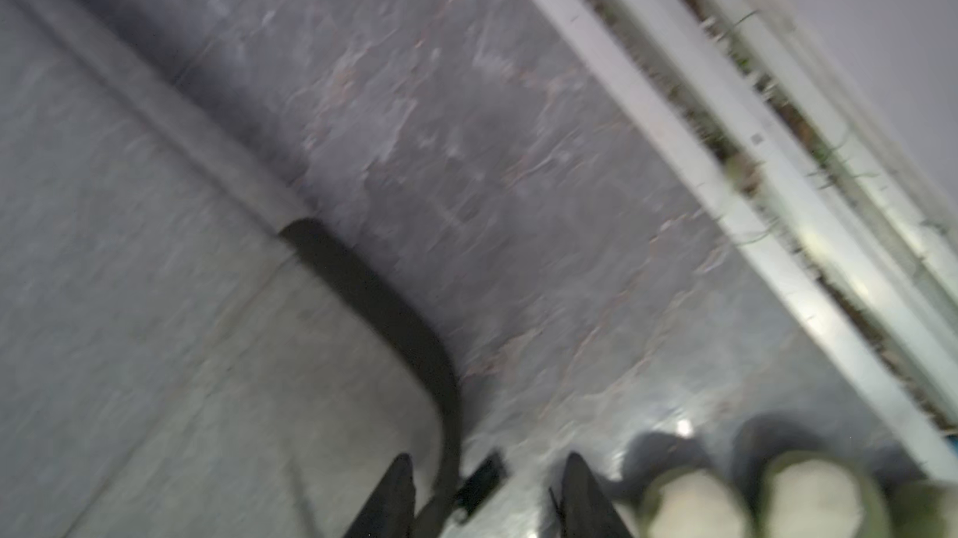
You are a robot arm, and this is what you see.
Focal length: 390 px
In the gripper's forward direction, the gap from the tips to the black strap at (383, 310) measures 4 cm.
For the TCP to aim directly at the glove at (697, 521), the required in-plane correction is 6 cm right and 2 cm down.
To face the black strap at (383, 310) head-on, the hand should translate 3 cm left and 2 cm up.
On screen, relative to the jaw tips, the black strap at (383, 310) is higher.
